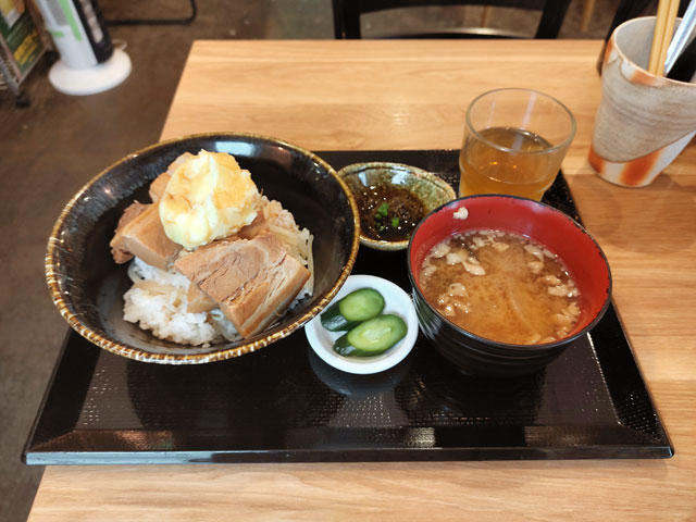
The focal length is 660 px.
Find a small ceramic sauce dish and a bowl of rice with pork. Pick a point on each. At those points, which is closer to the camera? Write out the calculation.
Small ceramic sauce dish: at (393, 200), depth ~ 47.7 cm
Bowl of rice with pork: at (202, 249), depth ~ 38.4 cm
Depths: 38.4 < 47.7
Closer to the camera: bowl of rice with pork
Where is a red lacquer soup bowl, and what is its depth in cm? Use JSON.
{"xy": [523, 225], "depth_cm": 41.2}
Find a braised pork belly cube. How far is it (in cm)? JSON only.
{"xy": [247, 278], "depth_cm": 38.1}
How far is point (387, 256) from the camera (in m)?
0.457
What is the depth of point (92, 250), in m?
0.411
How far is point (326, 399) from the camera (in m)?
0.387
